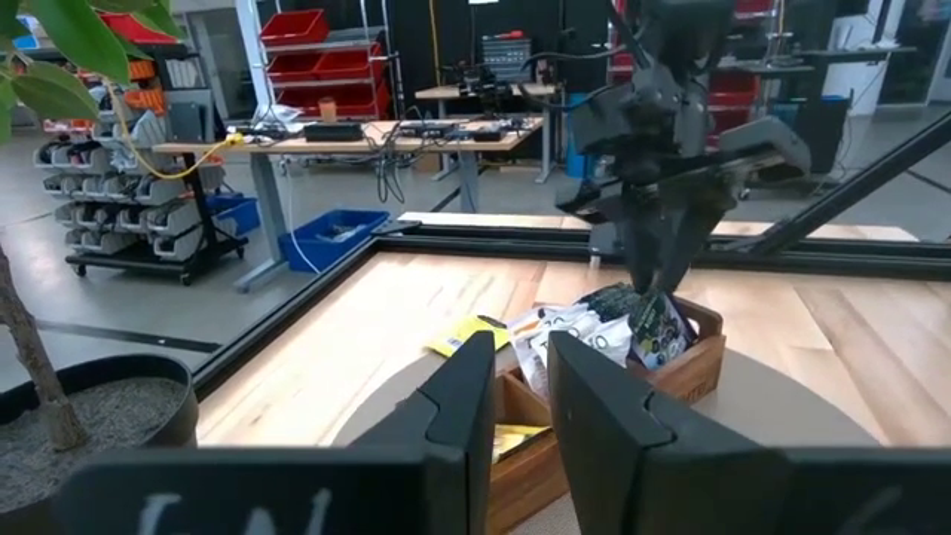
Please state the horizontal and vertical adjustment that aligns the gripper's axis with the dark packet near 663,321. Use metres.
Shift 0.120 metres right and 0.094 metres down.
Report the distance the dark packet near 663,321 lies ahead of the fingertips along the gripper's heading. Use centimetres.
Around 21.2 centimetres to go.
